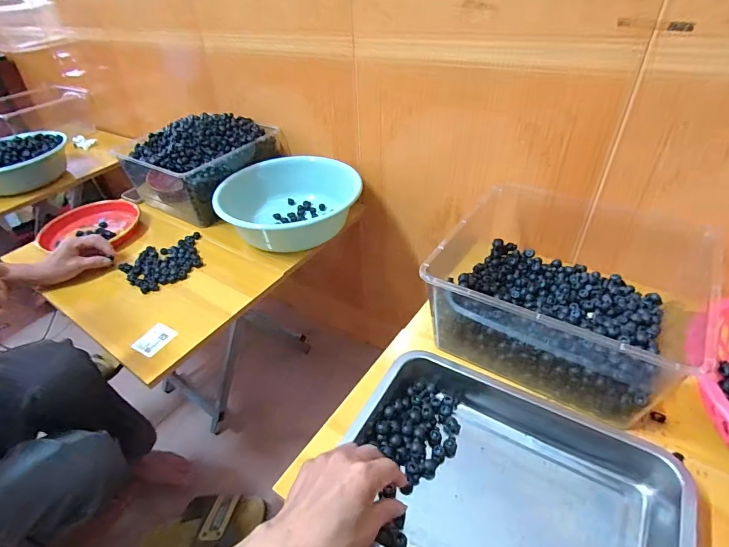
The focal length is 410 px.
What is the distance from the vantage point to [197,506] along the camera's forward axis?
874 mm

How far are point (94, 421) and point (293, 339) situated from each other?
0.564 meters

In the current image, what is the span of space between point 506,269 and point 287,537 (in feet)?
1.771

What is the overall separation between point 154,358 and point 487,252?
0.608 m

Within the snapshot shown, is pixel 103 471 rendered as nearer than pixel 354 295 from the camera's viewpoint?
Yes

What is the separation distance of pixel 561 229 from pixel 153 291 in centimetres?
74.7

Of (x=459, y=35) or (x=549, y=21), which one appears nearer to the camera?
(x=549, y=21)

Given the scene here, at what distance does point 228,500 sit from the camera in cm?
87.9

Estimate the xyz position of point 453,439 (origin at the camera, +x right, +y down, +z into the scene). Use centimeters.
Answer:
(10.4, 20.0, 50.4)

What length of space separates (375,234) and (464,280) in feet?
1.305

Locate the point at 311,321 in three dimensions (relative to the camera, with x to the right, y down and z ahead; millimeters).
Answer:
(-161, 143, 1209)

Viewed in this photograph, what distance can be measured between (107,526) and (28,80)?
87.43 inches

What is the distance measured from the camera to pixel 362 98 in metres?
0.820

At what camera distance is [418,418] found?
507mm

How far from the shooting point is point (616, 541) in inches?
16.58

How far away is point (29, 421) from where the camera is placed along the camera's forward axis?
61.3 cm

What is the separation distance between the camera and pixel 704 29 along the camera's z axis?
518mm

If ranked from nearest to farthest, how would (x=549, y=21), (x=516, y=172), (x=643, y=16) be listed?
(x=643, y=16), (x=549, y=21), (x=516, y=172)

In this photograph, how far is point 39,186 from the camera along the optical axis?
1206 mm

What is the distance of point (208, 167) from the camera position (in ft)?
2.819

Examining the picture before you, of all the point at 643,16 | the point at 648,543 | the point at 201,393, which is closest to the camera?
the point at 648,543

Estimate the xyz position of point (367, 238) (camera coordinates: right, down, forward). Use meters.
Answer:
(0.004, -0.087, 1.016)

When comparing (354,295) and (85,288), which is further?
(354,295)
